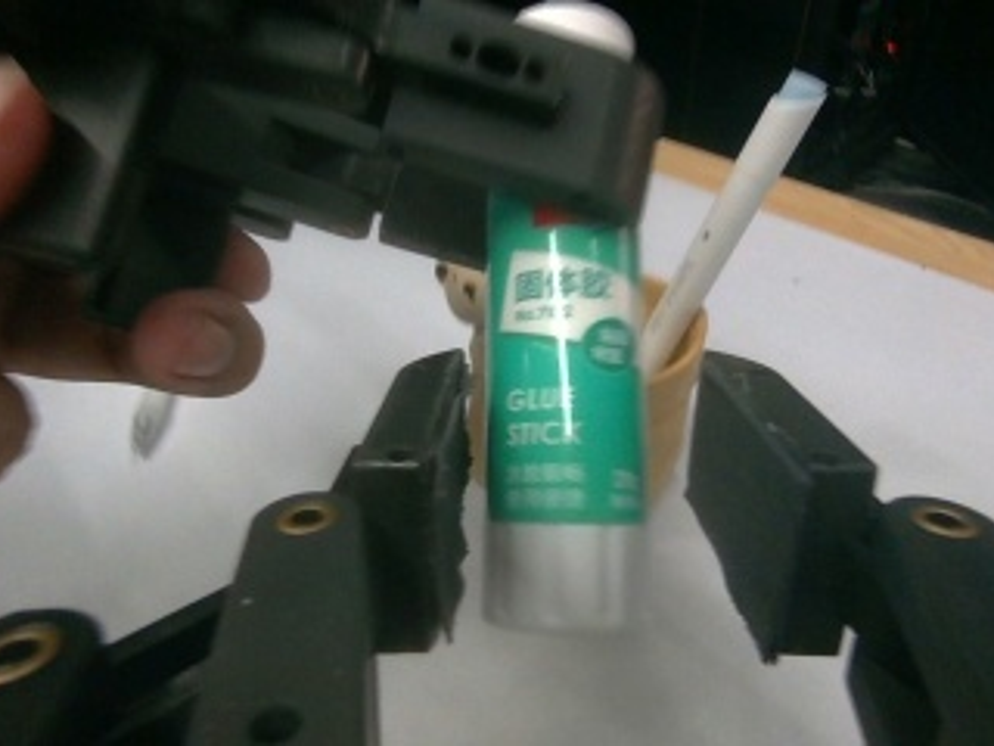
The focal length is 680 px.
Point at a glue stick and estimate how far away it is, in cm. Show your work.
Location: (566, 480)
Endpoints: (564, 629), (568, 213)
Size in the image = √((568 − 564)² + (629 − 213)²) = 416 px
Real size ≈ 4.8 cm
Depth = focal length × real size ÷ size in the image = 680 × 4.8 ÷ 416 = 7.8 cm
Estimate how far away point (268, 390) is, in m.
0.32
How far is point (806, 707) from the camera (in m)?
0.20
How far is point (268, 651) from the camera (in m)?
0.06
